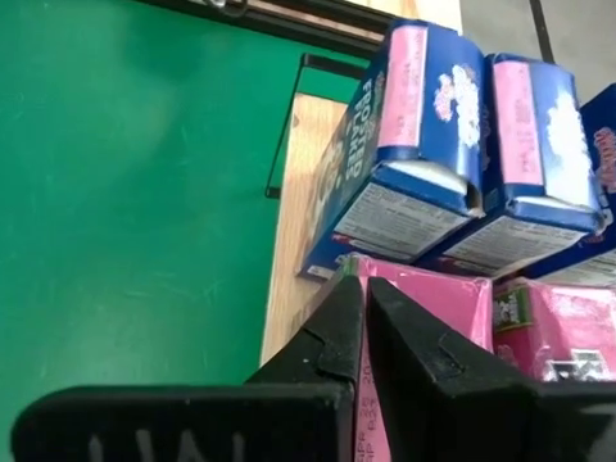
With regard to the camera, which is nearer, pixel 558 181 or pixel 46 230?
pixel 558 181

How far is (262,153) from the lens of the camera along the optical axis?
433 millimetres

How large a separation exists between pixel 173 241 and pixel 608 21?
2.83 m

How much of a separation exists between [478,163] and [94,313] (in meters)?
0.32

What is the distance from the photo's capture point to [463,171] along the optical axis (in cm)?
12.9

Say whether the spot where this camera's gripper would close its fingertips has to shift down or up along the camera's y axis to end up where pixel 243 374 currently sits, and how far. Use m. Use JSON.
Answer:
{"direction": "down", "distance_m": 0.101}

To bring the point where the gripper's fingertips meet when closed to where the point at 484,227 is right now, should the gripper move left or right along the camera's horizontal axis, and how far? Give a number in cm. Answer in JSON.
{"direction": "right", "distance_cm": 4.7}

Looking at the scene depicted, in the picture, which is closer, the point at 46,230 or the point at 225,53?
the point at 46,230

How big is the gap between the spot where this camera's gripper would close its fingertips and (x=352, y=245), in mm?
70

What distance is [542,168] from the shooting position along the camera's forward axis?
138 millimetres

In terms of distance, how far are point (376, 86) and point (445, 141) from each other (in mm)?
41

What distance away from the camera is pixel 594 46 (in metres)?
2.08

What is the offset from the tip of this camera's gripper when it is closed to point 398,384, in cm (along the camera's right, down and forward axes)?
(-0.1, 0.9, -3.5)

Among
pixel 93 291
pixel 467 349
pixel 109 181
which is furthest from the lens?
pixel 109 181

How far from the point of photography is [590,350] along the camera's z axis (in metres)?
0.12

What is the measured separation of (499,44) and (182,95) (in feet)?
6.40

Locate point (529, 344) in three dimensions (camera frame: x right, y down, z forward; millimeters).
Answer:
(65, 33, 119)

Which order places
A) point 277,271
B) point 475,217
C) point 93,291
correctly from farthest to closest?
point 93,291 > point 277,271 > point 475,217

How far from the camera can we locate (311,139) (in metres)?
0.27

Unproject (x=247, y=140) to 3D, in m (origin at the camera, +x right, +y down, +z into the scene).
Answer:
(-0.062, -0.093, 0.435)

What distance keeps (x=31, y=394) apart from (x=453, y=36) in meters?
0.36

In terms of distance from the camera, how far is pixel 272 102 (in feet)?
1.51

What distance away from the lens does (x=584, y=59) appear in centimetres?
201.5

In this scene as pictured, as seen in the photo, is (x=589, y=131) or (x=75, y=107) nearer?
(x=589, y=131)

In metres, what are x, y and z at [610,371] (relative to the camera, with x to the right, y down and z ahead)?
(0.088, 0.041, 0.116)

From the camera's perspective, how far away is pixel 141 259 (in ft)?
1.20

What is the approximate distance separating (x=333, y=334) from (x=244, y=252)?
32.2cm
